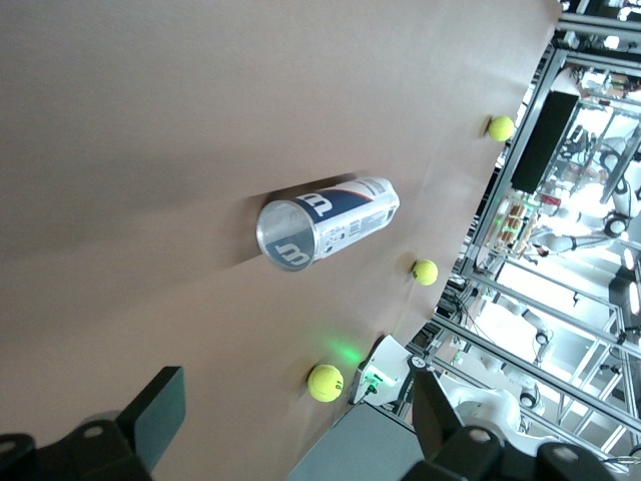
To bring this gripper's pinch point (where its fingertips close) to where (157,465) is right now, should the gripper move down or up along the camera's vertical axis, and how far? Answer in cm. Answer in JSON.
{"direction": "down", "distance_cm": 19.0}

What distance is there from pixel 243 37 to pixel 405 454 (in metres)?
1.060

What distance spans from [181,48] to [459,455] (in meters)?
0.280

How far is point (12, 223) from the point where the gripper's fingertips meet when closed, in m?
0.192

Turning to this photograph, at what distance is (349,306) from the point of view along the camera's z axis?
751 mm

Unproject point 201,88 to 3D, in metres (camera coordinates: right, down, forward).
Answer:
(-0.090, -0.115, 0.286)

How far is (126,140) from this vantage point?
25.5cm

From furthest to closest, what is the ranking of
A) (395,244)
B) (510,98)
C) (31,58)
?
1. (510,98)
2. (395,244)
3. (31,58)

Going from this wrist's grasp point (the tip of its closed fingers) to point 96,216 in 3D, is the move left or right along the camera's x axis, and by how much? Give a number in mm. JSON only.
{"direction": "left", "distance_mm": 143}

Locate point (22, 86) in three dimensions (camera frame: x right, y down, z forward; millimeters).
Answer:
(-155, -82, 199)

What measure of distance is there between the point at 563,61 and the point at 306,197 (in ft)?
6.145

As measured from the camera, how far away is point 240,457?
2.051 feet

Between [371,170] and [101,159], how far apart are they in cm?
40.2

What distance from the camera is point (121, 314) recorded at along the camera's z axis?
0.311 m

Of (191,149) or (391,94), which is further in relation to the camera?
(391,94)

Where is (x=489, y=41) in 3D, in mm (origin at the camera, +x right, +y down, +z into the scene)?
(341, -418, 791)

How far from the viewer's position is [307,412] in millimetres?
818

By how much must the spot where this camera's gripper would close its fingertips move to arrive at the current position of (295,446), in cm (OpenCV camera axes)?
(-5.1, 38.3, 68.8)

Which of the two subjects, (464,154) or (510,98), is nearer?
(464,154)

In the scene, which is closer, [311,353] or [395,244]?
[311,353]

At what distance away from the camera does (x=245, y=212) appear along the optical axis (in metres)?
0.386

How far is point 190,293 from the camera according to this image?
368mm

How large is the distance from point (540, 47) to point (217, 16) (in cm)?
131.7

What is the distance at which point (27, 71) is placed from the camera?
0.649 ft

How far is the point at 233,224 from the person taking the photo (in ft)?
1.239

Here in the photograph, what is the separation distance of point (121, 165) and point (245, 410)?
1.405ft

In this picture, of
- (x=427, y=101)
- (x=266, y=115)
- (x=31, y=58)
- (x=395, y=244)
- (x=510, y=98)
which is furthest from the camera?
(x=510, y=98)
